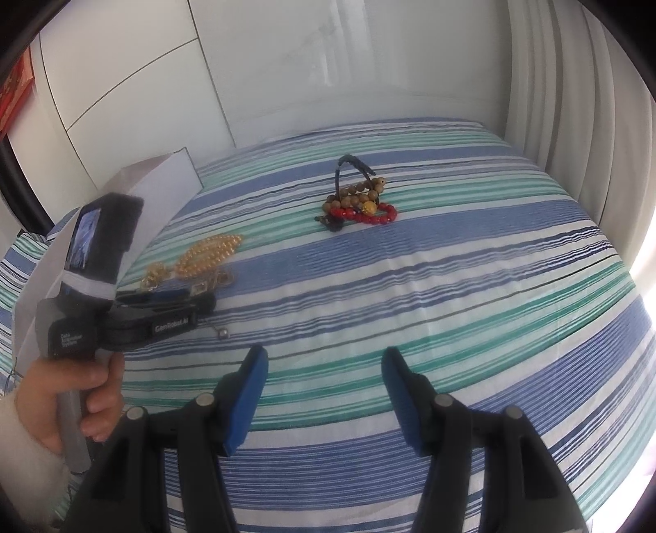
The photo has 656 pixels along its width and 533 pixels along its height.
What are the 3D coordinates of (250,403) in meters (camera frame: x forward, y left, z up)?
(0.084, 0.028, -0.046)

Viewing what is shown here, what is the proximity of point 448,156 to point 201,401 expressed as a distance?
48.0cm

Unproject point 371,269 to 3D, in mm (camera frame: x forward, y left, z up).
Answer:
(244, -46, 12)

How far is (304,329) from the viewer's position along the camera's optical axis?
0.219 meters

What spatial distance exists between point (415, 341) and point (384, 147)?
1.248ft

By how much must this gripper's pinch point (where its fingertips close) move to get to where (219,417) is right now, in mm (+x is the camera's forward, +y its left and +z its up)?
(-62, 35, -7)

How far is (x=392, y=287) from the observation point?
8.92 inches

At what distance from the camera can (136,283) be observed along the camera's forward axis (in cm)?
29.9

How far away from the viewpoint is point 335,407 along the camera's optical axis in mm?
173

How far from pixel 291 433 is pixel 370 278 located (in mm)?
156

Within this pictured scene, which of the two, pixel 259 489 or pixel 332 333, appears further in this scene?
pixel 332 333

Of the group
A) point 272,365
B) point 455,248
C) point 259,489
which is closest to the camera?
point 259,489

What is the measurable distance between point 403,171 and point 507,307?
260mm

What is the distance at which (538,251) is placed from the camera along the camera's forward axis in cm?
21.5

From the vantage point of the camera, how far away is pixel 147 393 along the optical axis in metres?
0.195

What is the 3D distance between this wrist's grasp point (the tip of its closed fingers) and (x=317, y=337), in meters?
0.084

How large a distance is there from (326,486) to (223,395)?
125 mm

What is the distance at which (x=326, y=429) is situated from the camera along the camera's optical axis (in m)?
0.163

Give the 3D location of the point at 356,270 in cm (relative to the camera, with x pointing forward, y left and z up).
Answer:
(24.8, -3.1, 1.1)

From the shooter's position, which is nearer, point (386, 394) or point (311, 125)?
point (386, 394)

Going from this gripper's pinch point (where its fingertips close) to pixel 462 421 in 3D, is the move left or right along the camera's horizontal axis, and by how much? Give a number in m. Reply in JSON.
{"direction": "right", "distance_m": 0.042}

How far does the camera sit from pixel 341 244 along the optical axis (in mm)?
274

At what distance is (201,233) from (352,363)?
0.287 metres

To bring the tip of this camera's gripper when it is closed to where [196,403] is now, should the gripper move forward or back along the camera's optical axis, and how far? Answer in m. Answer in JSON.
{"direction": "back", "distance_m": 0.059}

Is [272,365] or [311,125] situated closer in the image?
[272,365]

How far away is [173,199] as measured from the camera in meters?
0.379

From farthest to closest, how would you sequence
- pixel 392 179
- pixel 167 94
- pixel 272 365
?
pixel 167 94 → pixel 392 179 → pixel 272 365
